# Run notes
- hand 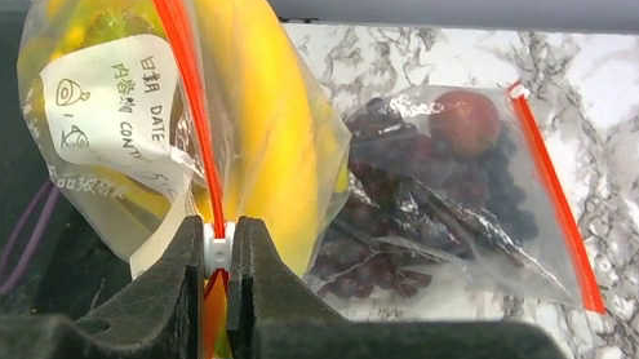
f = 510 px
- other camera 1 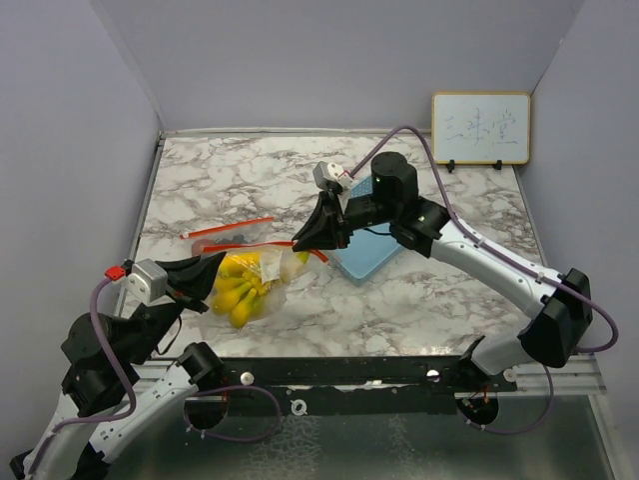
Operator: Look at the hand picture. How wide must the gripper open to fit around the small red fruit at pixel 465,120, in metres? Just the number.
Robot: 0.057
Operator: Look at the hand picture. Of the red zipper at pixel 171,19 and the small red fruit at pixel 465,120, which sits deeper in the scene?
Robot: small red fruit
